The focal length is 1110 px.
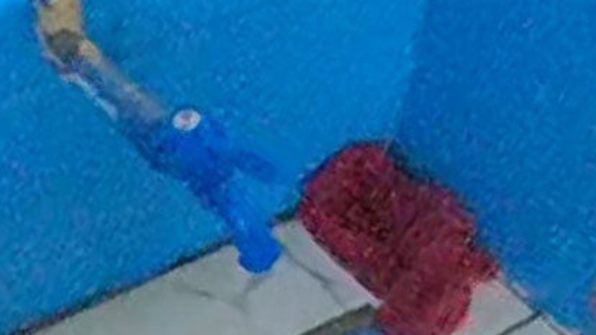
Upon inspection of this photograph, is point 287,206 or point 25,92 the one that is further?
point 287,206

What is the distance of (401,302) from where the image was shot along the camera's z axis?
96.3 centimetres

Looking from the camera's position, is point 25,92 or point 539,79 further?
point 539,79

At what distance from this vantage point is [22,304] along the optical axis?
0.786m

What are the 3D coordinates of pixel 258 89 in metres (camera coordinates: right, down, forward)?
(-0.032, -0.062, 0.891)

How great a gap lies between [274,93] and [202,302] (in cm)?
17.8

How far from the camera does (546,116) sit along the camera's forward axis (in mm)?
886

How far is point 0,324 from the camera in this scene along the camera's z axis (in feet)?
2.567

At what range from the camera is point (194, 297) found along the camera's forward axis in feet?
2.935

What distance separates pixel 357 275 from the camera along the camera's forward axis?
38.11 inches

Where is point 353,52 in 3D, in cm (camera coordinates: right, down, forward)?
(4.3, -9.1, 89.4)

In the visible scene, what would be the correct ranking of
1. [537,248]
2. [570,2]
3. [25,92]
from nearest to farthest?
[25,92]
[570,2]
[537,248]

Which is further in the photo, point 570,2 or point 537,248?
point 537,248

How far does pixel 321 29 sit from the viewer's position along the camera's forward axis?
34.58 inches

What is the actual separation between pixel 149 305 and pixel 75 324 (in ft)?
0.216

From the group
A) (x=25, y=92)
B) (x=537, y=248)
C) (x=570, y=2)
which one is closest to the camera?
(x=25, y=92)

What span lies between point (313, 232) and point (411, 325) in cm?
11.4

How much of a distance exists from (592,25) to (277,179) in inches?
10.58

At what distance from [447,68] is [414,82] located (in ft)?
0.093

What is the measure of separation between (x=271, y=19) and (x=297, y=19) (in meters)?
0.021

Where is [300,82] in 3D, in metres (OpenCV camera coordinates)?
(0.001, -0.068, 0.899)

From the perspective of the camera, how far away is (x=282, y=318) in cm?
89.7

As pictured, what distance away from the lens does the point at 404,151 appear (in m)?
0.940
